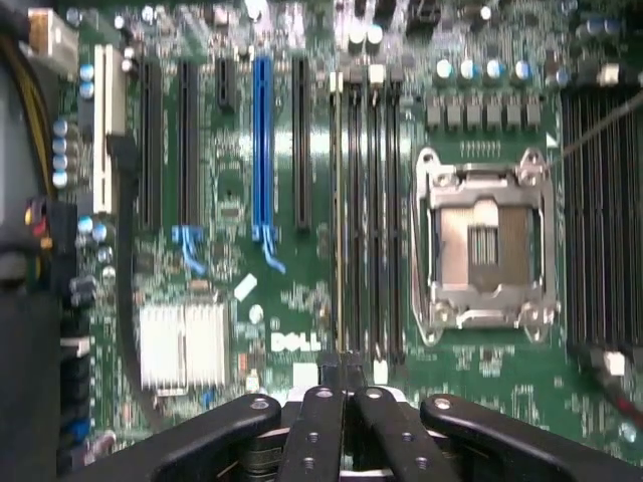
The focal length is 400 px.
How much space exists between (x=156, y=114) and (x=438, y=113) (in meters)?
0.152

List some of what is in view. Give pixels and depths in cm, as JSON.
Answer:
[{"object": "open processor socket", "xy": [487, 251], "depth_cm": 20.8}, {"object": "silver heatsink", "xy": [183, 345], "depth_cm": 20.4}]

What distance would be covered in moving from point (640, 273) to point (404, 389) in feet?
0.453

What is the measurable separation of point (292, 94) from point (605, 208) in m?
0.177

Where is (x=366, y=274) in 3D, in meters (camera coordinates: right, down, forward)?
(0.024, 0.015, 0.209)

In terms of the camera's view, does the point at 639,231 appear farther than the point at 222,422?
Yes

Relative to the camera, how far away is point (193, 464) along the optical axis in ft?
0.267

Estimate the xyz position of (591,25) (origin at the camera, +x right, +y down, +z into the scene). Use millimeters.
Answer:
(142, -116, 206)

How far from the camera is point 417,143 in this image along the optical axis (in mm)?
212

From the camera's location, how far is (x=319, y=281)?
0.696ft

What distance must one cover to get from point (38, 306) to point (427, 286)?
0.614ft

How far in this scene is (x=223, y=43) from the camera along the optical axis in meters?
0.217

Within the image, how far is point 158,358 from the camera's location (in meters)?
0.204

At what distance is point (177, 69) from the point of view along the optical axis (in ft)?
0.692

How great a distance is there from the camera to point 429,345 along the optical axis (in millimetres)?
210

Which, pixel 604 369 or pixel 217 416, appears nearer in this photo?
pixel 217 416

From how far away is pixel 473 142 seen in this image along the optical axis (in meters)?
0.212
